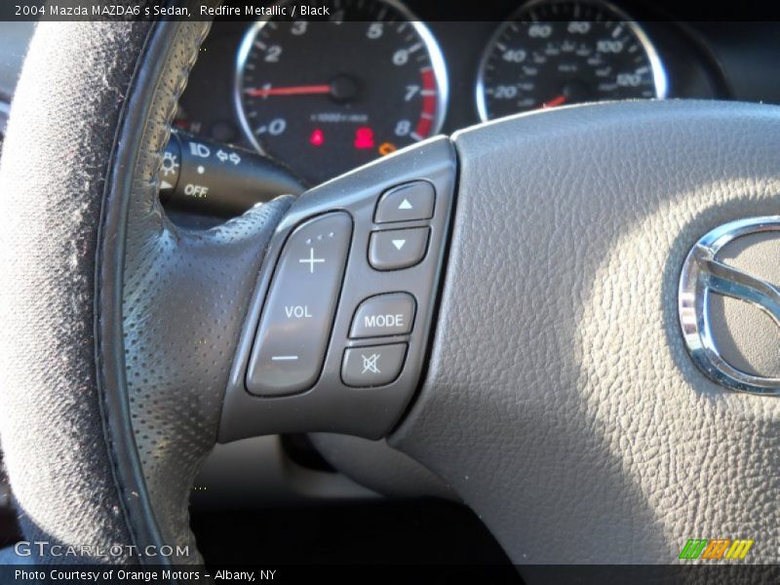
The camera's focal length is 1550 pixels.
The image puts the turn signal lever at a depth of 569 millimeters.
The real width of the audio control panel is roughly 49 millimeters.
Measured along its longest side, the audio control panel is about 90 millimeters.
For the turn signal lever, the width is 26 millimeters.
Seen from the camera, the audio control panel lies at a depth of 417 millimeters.
